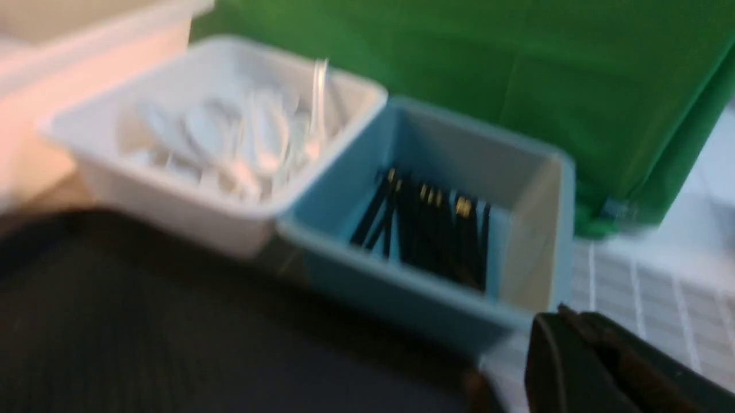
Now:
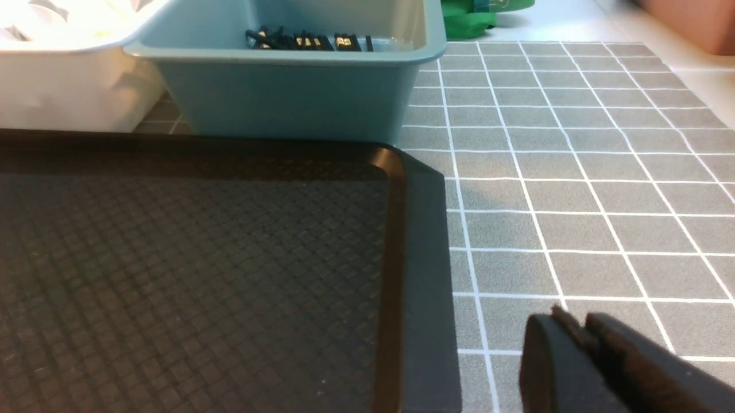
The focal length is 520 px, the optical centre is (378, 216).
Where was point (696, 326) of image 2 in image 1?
out of view
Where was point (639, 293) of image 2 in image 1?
out of view
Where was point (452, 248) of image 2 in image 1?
out of view
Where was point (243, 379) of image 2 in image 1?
out of view
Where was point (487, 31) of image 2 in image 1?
[604, 233]
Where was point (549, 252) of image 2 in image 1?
out of view
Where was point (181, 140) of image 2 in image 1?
[292, 294]
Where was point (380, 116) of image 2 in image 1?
[478, 349]
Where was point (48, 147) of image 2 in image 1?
[178, 255]
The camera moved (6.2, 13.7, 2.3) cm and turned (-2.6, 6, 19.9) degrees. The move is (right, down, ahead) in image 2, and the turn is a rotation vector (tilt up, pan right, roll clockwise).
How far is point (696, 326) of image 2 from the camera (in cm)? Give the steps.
Same point in image 1: out of view, so can't triangulate
Depth: about 28.6 cm
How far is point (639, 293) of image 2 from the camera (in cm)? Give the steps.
Same point in image 1: out of view, so can't triangulate
Depth: about 30.6 cm
